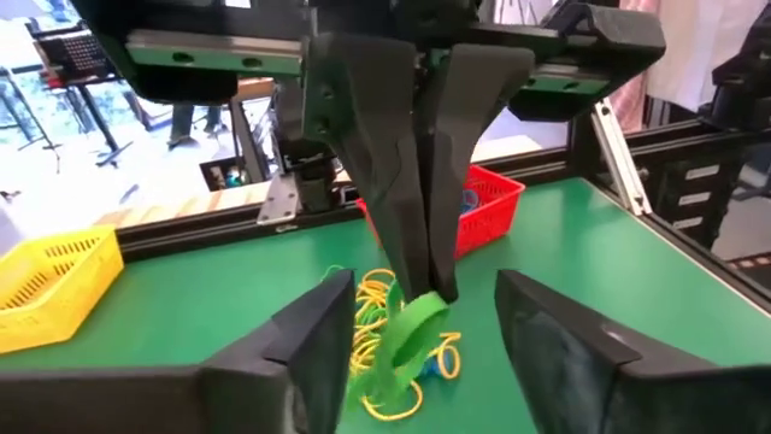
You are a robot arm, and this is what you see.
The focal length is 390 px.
The fingertips would draw even with the yellow basket at <60, 294> after a forward move of 230 millimetres.
Before approaching the yellow basket at <60, 294>, the arm must first move 330 millimetres to the left and 140 millimetres down.
Distance from the fingertips to the red basket at <486, 222>: 306 millimetres.
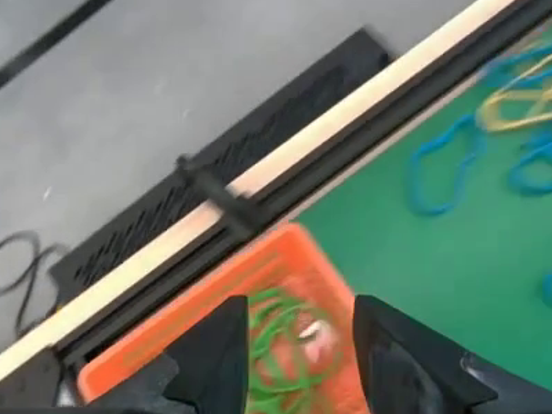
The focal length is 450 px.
The fingertips would draw even with the orange basket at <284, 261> after a forward move of 158 millimetres.
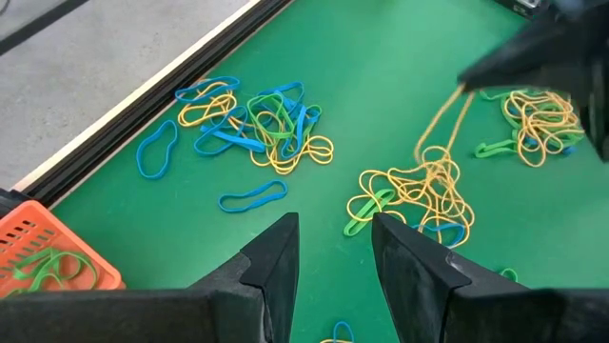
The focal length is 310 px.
The fingertips would draw even with the orange basket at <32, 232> after a forward move of 144 millimetres.
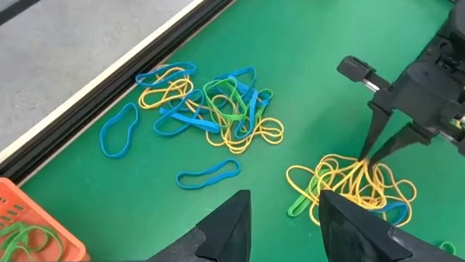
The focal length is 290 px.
The fingertips would draw even with the orange basket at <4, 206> after a forward move of 145 millimetres.
